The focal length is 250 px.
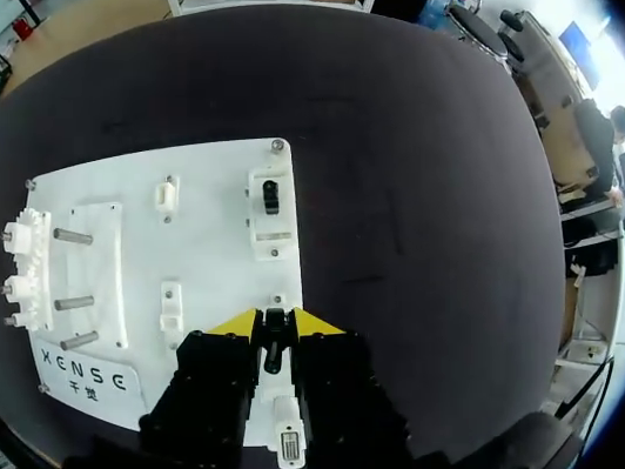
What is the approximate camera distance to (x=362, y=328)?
182 mm

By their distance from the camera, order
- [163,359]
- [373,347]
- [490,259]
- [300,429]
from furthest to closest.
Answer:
[490,259] → [373,347] → [163,359] → [300,429]

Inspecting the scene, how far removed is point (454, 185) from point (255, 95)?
207 mm

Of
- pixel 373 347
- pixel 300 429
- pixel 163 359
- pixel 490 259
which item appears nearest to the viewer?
pixel 300 429

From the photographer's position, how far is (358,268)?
0.618ft

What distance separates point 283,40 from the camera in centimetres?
20.9

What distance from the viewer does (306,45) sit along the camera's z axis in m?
0.212

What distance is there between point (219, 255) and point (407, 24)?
400 millimetres

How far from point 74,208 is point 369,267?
10.15 inches

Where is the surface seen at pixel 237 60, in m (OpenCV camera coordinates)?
(-0.071, -0.175, 0.197)

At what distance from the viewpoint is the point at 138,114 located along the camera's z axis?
0.568 ft

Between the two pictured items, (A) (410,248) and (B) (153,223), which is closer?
(B) (153,223)

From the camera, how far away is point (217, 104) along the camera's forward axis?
18.7 centimetres

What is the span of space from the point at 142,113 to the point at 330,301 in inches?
9.38

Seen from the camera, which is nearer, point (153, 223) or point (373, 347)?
point (153, 223)

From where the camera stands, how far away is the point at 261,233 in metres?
0.153

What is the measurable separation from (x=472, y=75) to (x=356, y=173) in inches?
11.21

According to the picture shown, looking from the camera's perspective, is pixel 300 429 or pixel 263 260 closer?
pixel 300 429

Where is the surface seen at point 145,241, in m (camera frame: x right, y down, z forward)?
(-0.124, 0.007, 0.156)

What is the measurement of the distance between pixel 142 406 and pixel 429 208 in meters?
0.305

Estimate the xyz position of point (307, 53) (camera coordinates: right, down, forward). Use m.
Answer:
(0.000, -0.188, 0.210)

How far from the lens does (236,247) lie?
16.8 cm

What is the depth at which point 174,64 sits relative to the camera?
0.608 feet
